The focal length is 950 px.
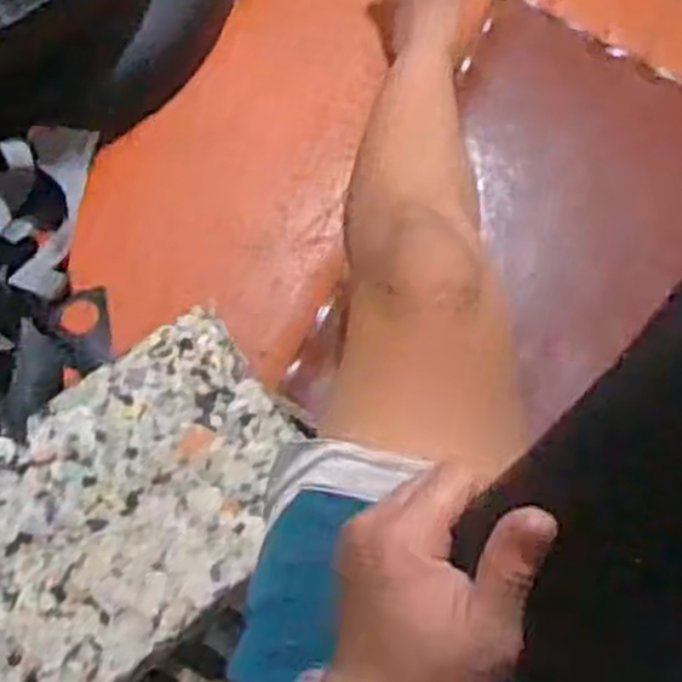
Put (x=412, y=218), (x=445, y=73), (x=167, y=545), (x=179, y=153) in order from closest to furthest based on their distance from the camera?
(x=412, y=218) → (x=167, y=545) → (x=445, y=73) → (x=179, y=153)

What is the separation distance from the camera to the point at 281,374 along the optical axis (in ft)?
2.903

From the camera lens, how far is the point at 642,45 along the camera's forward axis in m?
0.990

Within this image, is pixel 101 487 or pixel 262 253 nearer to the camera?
pixel 101 487

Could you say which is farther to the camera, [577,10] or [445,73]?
[577,10]

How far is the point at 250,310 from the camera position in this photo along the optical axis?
90.7 cm

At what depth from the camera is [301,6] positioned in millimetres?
984

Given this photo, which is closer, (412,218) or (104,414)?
(412,218)

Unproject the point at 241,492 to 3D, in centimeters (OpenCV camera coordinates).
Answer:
(-7.4, 11.1, 74.2)

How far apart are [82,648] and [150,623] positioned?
0.048 metres

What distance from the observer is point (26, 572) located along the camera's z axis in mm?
732

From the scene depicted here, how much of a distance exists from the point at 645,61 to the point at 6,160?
66.4cm

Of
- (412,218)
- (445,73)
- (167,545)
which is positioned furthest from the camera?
(445,73)

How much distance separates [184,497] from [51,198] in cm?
34.8

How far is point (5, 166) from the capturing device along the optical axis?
88.2 centimetres

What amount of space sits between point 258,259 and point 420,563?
558 millimetres

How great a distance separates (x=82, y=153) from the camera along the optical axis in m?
0.929

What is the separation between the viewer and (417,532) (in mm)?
418

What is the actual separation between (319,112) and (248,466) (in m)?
0.403

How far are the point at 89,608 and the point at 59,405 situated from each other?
14.9 centimetres

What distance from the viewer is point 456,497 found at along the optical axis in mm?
423

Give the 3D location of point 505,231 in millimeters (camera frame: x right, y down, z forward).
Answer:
(162, -107, 921)

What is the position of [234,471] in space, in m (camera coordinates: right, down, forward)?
(-0.080, 0.096, 0.745)
